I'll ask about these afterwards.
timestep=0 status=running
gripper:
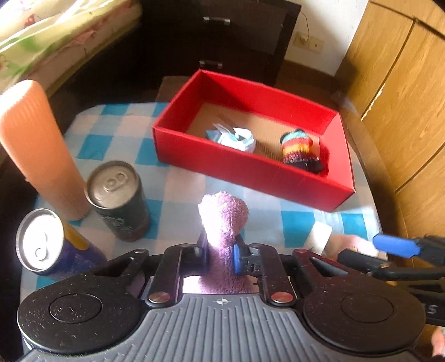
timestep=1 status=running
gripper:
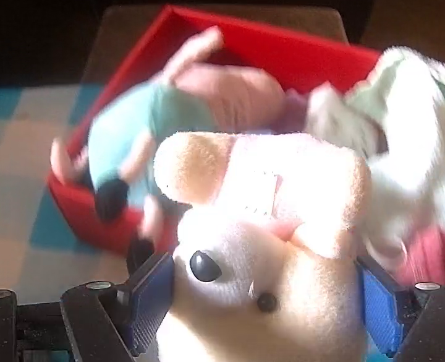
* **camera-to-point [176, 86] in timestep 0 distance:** 448 mm.
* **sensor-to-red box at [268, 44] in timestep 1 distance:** 352 mm.
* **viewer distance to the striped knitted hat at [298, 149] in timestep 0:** 313 mm.
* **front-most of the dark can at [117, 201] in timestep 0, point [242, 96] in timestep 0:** The dark can at [117, 201] in timestep 0.
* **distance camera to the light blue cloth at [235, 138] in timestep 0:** 300 mm.
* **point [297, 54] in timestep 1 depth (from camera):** 349 mm.
